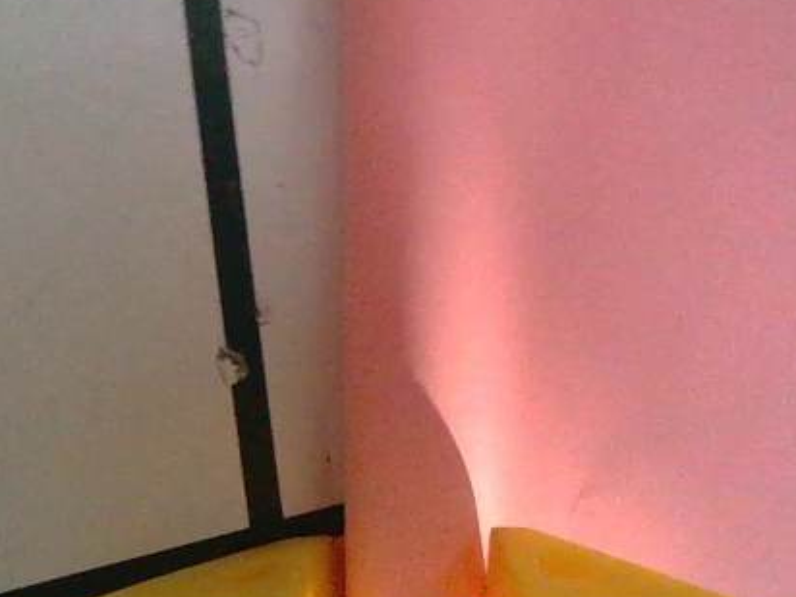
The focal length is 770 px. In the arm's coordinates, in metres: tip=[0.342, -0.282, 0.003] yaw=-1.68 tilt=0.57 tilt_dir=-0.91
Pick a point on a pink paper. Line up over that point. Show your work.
Pink paper: at (619, 24)
Going straight down, the gripper lands at: (402, 562)
Gap right in the image ≈ 0.026 m
Gap up in the image ≈ 0.066 m
Image right, in the arm's axes = (cos(yaw), sin(yaw)) = (cos(-1.68), sin(-1.68)) = (-0.109, -0.994)
Image up, in the arm's axes = (-sin(yaw), cos(yaw)) = (0.994, -0.109)
Move = gap right × image right + gap up × image up = 0.026 × (-0.109, -0.994) + 0.066 × (0.994, -0.109) = (0.063, -0.033) m
Target = tip + move = (0.342, -0.282) + (0.063, -0.033) = (0.405, -0.315) m
Distance to move = √(0.063² + (-0.033)²) = 0.071 m
Lined up before moving (within 0.02 m)? 0.071 ≥ 0.02, so no
